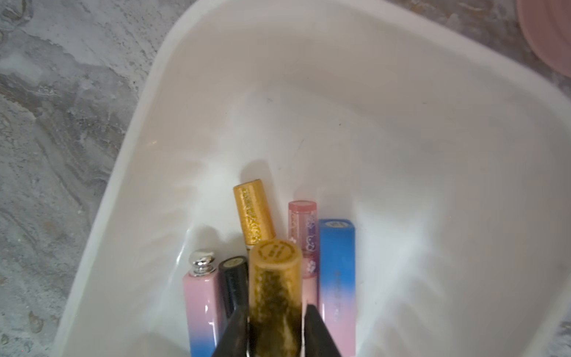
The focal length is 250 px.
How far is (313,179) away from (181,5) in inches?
5.20

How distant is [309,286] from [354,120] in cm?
9.1

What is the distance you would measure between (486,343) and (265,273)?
0.109 meters

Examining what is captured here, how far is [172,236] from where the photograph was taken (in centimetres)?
16.0

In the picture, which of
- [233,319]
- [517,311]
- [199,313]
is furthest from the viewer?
[199,313]

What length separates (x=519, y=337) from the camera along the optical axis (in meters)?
0.100

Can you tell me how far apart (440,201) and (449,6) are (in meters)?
0.101

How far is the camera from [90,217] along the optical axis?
17.2 centimetres

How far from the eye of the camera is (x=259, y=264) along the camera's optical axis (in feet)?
0.237

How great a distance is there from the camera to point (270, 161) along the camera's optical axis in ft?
0.501

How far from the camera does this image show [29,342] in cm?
18.5

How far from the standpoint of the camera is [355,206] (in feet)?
0.490

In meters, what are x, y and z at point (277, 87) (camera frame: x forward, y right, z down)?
(0.149, -0.005, -0.051)

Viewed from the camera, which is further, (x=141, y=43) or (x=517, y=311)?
(x=141, y=43)

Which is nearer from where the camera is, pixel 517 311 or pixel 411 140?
pixel 517 311

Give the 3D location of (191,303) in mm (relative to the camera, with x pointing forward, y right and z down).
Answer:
(130, -51, 62)

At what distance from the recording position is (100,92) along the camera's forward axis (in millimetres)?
164

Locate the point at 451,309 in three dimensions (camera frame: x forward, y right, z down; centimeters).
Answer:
(13.0, 8.6, 6.4)

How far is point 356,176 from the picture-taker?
0.484 ft

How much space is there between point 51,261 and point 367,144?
238 millimetres

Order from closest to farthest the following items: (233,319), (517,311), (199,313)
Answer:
1. (233,319)
2. (517,311)
3. (199,313)

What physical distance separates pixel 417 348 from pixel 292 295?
0.111 meters

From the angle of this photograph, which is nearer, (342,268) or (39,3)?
(342,268)
